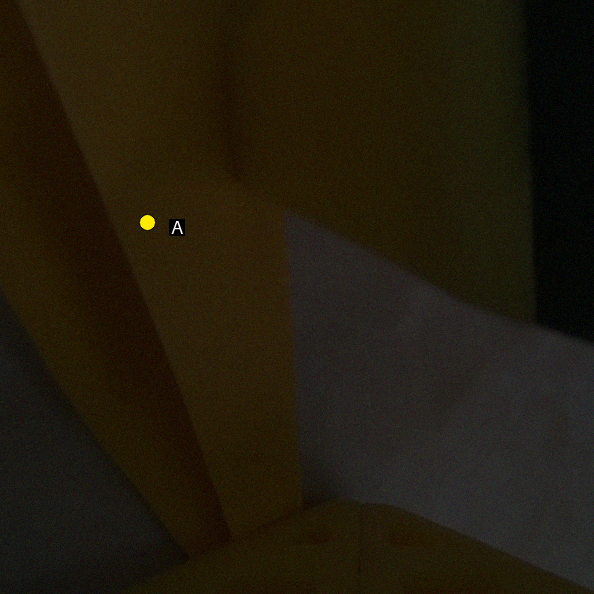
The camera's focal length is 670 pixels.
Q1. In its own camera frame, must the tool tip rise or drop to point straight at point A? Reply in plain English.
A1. Up in the wrist-cam view.

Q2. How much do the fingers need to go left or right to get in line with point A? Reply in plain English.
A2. My estimate is 2.2 centimeters to the left.

